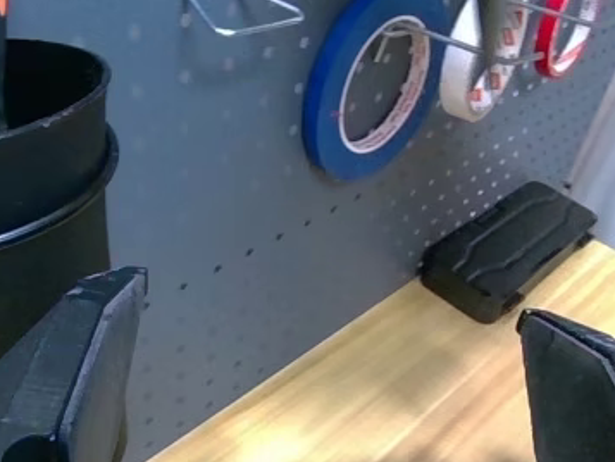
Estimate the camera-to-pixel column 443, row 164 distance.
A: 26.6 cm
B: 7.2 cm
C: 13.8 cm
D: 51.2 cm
D
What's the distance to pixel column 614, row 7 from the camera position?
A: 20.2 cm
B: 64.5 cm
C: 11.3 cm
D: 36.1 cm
B
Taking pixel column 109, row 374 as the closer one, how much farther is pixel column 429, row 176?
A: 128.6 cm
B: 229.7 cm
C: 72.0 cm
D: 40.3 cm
D
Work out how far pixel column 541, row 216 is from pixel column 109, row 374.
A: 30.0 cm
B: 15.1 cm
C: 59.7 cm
C
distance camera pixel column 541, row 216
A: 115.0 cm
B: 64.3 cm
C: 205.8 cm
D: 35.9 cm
B
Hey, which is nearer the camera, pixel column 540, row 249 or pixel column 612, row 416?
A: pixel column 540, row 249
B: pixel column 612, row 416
B
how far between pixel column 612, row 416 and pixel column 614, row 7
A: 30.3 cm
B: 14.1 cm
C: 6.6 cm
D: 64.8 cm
D
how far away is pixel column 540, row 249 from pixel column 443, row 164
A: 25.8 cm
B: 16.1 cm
B
